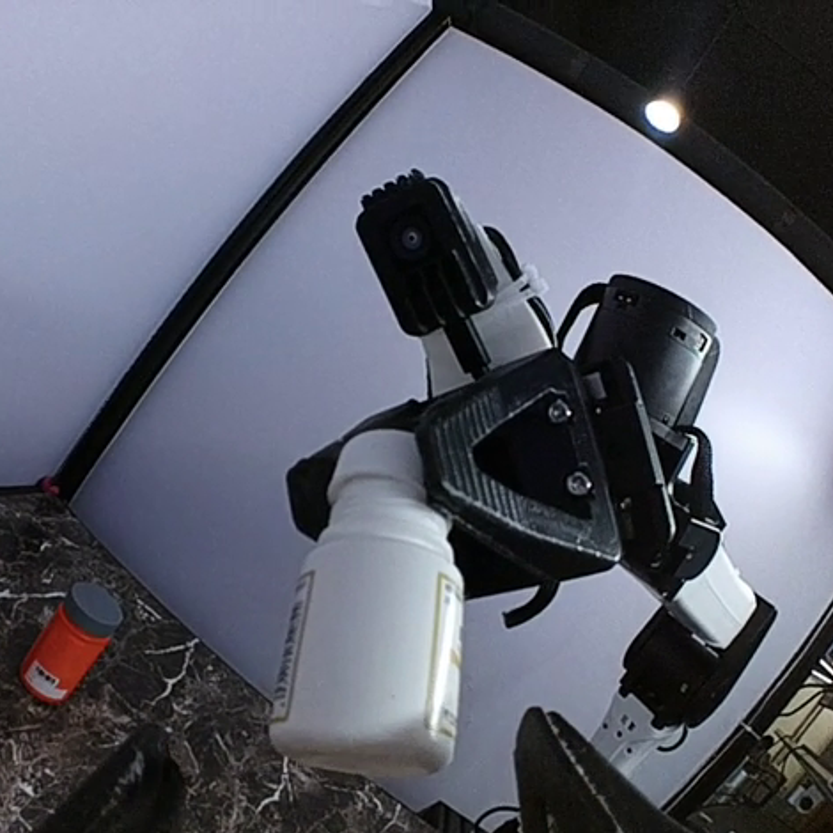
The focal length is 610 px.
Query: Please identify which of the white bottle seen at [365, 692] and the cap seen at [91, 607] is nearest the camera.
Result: The white bottle
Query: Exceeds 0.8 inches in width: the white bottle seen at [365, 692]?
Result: Yes
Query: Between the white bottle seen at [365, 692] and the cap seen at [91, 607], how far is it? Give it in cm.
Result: 43.0 centimeters
